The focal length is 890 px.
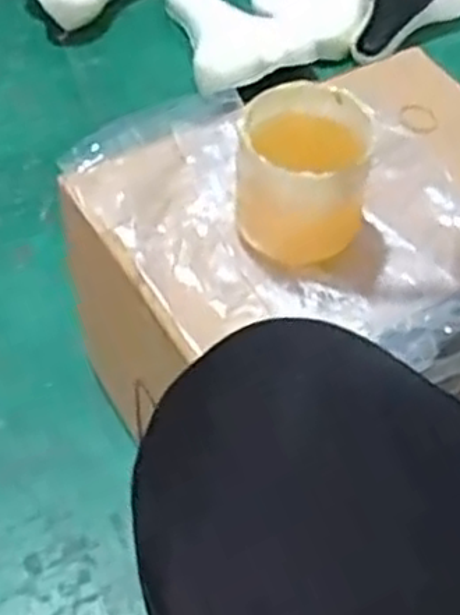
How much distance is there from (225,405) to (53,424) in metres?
0.500

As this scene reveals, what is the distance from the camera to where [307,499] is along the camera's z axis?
1.134ft

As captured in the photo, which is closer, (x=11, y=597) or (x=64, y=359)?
(x=11, y=597)

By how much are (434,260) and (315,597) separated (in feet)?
1.218

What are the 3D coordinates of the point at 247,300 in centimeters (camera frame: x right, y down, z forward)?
(1.2, -0.5, 61.0)

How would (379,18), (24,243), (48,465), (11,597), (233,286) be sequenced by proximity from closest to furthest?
(233,286) < (11,597) < (48,465) < (24,243) < (379,18)

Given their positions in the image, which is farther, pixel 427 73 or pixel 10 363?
pixel 10 363

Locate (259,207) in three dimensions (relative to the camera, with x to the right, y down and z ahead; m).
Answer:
(0.020, -0.068, 0.597)

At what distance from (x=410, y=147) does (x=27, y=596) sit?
475 millimetres

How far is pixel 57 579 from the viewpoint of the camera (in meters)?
0.742

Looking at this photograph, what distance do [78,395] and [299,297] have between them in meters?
0.323

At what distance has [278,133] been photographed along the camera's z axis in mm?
601

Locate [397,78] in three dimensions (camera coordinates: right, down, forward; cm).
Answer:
(14.8, -20.1, 76.2)

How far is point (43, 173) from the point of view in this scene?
40.86 inches

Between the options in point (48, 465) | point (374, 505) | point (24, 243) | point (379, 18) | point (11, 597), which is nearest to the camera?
point (374, 505)

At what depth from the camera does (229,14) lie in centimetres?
115.8

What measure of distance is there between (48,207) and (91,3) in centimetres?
35.8

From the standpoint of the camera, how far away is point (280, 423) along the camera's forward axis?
1.173ft

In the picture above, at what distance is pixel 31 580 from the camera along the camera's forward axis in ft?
2.434

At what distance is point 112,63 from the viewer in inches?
46.60

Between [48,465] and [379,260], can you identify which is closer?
[379,260]

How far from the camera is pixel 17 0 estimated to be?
1245 mm

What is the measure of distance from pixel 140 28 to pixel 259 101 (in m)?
0.693
